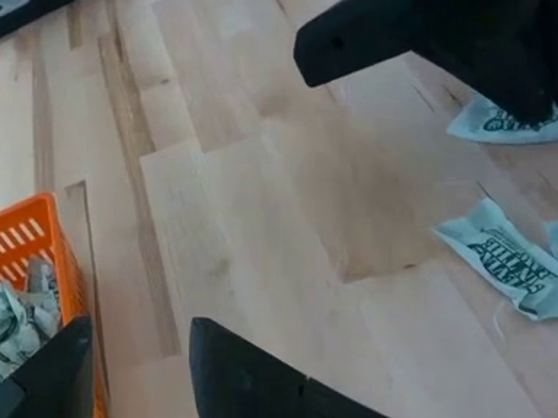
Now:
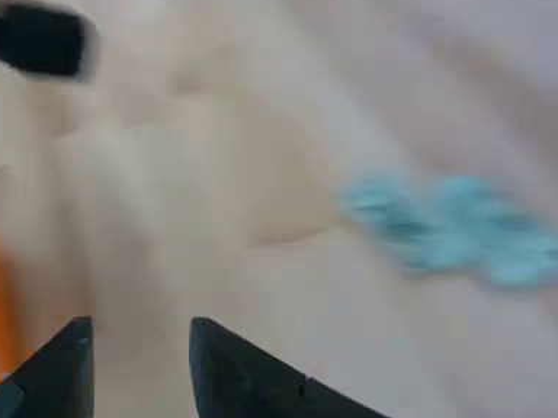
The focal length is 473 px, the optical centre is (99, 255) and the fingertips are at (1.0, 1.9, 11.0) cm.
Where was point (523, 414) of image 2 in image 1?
out of view
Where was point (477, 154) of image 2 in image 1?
out of view
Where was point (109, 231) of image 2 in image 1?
[191, 253]
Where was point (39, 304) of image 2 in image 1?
[118, 319]
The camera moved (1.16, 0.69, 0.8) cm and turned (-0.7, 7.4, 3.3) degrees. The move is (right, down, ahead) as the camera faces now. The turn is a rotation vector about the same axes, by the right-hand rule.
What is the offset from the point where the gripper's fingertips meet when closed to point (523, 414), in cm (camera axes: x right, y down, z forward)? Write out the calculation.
Same point in image 1: out of view, so can't triangulate
Depth ≈ 17.3 cm
Right of the camera ≈ 15.7 cm
Down from the camera ≈ 5.9 cm
Offset = (right, down, depth) - fingertips = (15.7, 5.9, 17.3) - (1.0, 1.9, 11.0) = (14.7, 4.0, 6.3) cm
Between the fingers? no
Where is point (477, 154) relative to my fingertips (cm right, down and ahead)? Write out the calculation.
Same point in image 1: out of view, so can't triangulate
Depth ≈ 22.7 cm
Right of the camera ≈ 18.4 cm
Down from the camera ≈ -4.9 cm
Offset = (right, down, depth) - fingertips = (18.4, -4.9, 22.7) - (1.0, 1.9, 11.0) = (17.4, -6.8, 11.7) cm
Between the fingers? no
